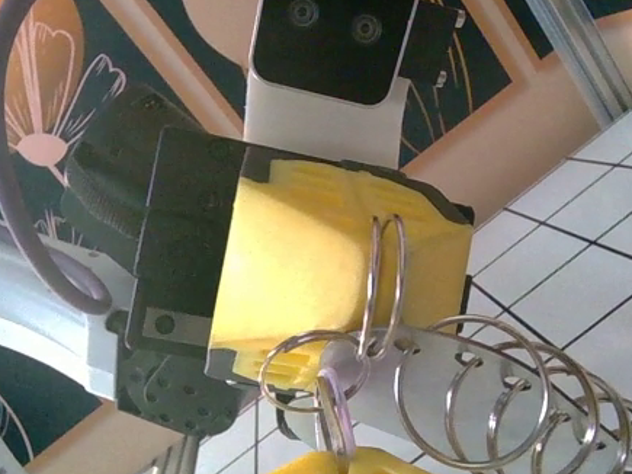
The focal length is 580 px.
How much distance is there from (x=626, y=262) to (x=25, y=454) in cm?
78.5

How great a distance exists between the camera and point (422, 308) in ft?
0.37

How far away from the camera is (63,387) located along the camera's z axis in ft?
2.52

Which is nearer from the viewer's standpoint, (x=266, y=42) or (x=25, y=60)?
(x=266, y=42)

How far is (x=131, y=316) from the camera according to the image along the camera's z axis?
0.17 meters

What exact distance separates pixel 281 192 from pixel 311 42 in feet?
0.24

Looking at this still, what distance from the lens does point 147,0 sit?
0.69 metres

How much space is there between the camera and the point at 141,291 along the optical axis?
0.559 feet

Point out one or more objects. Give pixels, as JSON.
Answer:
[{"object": "keyring", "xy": [378, 288]}, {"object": "key", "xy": [334, 418]}]

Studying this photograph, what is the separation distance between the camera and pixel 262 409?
70.6 cm

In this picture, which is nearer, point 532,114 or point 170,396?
point 170,396

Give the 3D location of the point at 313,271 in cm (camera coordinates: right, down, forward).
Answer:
(0.0, 0.6, 10.4)

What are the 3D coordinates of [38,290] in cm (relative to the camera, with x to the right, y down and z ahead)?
(-13.9, 2.7, 29.0)

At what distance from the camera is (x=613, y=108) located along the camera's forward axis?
0.74 meters

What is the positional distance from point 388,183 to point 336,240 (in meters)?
0.06

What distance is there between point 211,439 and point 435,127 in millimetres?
499

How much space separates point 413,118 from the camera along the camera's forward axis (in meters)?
0.75

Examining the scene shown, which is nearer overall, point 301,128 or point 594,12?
point 301,128
